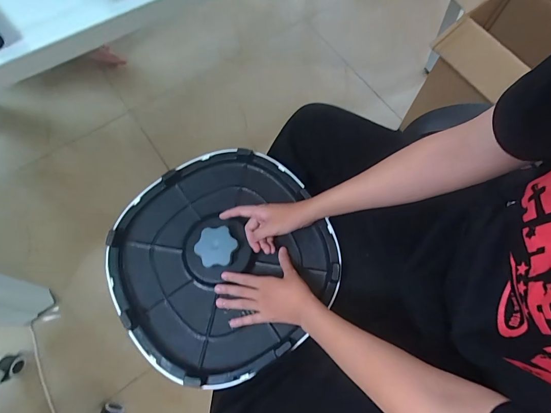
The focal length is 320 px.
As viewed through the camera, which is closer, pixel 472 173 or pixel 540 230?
pixel 540 230

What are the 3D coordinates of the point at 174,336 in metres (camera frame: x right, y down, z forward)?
(-0.175, 0.228, 0.580)

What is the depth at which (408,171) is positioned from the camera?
1.455 ft

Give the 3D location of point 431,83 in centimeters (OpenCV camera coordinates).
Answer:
(45.5, -35.8, 91.8)

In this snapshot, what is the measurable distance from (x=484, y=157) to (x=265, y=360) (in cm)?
44.8

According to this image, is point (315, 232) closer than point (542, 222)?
No

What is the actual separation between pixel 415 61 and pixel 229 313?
123.4 cm

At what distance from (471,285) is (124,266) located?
0.57 meters

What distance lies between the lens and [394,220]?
0.55m

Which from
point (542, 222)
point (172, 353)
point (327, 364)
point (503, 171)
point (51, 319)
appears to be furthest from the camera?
point (51, 319)

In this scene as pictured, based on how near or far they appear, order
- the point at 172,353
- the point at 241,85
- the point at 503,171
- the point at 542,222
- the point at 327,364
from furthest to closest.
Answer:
the point at 241,85
the point at 172,353
the point at 327,364
the point at 503,171
the point at 542,222

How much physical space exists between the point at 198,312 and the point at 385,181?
1.304 feet

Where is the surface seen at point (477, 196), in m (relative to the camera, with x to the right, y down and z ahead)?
(0.298, -0.015, 0.460)

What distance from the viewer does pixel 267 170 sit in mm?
658

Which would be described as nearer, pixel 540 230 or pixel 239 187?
pixel 540 230

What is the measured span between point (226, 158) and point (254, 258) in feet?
0.69

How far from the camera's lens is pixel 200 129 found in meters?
1.32

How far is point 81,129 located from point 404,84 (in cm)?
128.1

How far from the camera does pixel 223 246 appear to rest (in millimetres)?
596

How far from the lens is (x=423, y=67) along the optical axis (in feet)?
4.21

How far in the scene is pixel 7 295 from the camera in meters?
0.86

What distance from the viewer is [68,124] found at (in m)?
1.27

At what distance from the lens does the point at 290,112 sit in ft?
4.23
